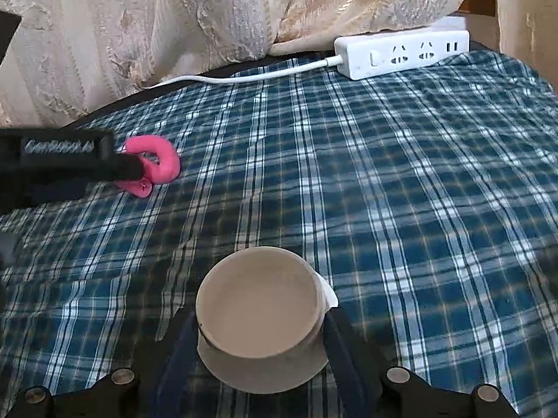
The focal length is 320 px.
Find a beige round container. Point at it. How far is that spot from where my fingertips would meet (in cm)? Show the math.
Where the fingertips would meet: pixel (266, 321), depth ≈ 12.9 cm
Beige round container: pixel (261, 313), depth ≈ 11.7 cm
Ahead = object depth - fingertip depth = 11.7 - 12.9 = -1.2 cm
Right of the fingertips ≈ -0.2 cm
Down from the fingertips ≈ -0.6 cm
Straight-line distance = √(ahead² + right² + down²) = √((-1.2)² + (-0.2)² + (-0.6)²) = 1.4 cm
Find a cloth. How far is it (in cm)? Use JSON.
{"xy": [415, 206], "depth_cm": 16.6}
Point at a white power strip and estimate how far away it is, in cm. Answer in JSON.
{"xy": [402, 53], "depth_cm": 28.5}
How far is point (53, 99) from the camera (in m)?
0.421
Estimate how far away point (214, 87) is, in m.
0.372
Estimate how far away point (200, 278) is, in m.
0.169
